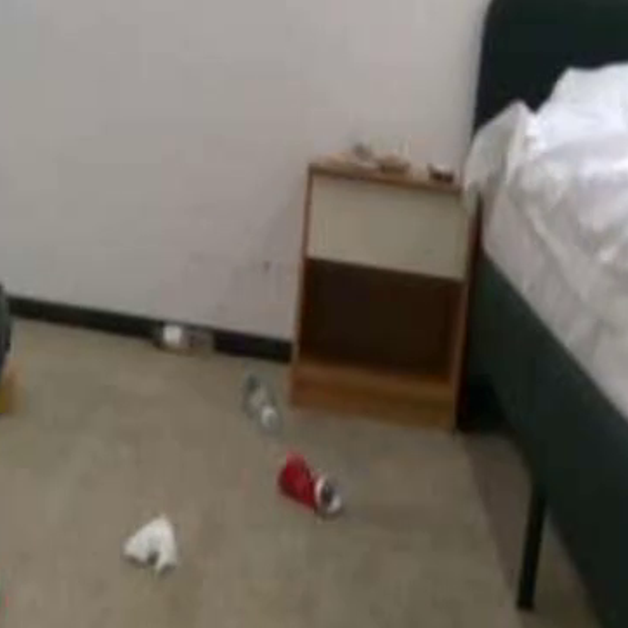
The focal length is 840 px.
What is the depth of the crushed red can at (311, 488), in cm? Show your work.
Real size ≈ 12.6 cm
Endpoints: (282, 466), (340, 511)
Apparent size = √((340 − 282)² + (511 − 466)²) = 73 px
Depth = focal length × real size / apparent size = 840 × 12.6 / 73 = 145.0 cm
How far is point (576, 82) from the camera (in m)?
1.82
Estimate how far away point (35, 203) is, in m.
2.31
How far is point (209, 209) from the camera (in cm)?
227.2
